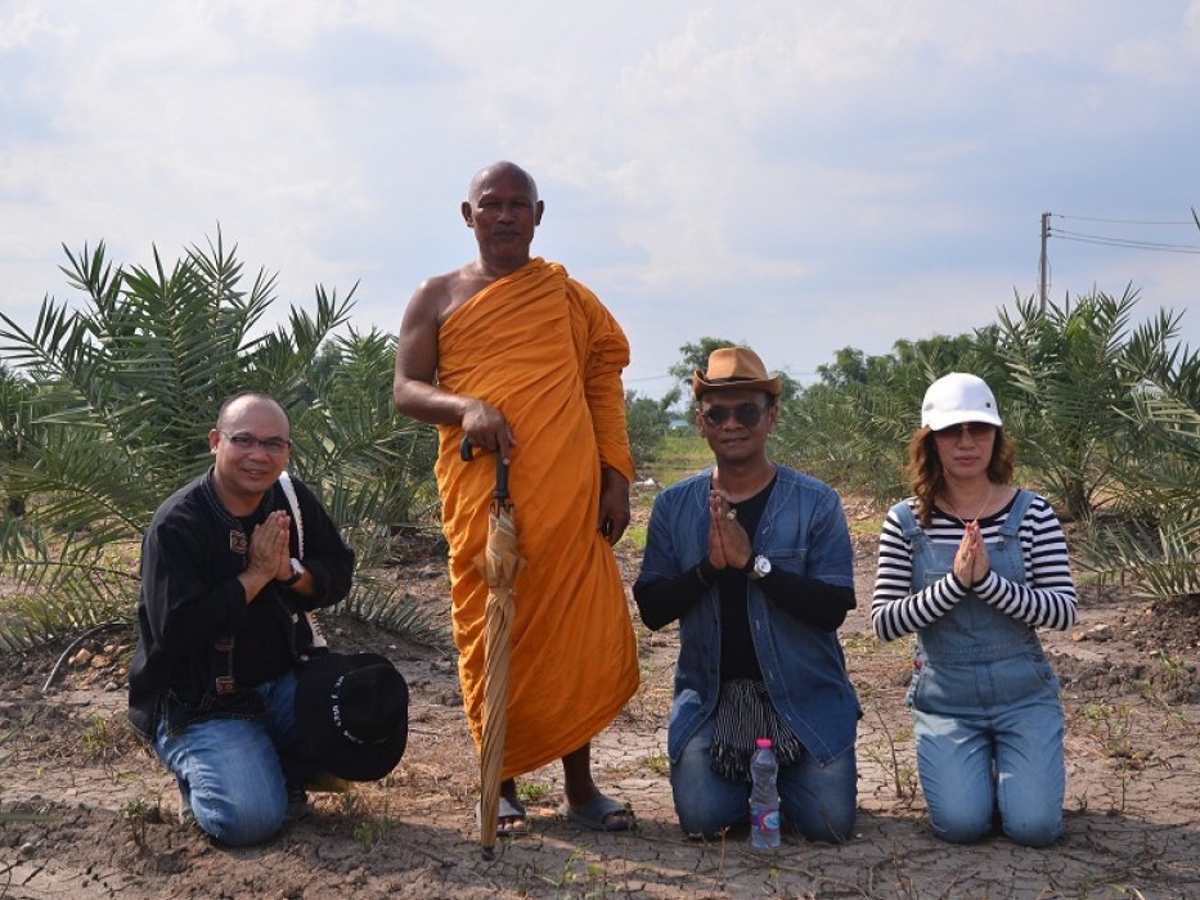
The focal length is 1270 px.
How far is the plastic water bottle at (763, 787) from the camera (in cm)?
360.7
